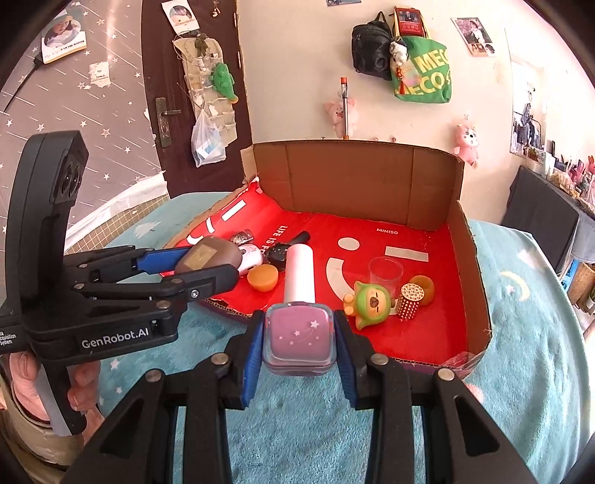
Question: How wide does the green toy at 370,305 measure?
Answer: about 4.1 centimetres

